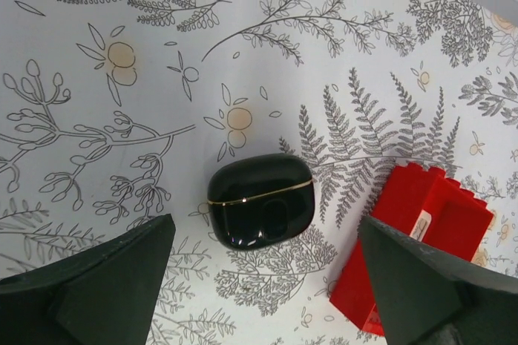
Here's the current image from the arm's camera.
width across the lid near 269,173	1.7 cm
width (the glossy black oval charging case near 260,193)	5.1 cm
lens-to-glossy black oval charging case near 260,193 distance	14.4 cm
depth to the lid near 269,173	14.6 cm
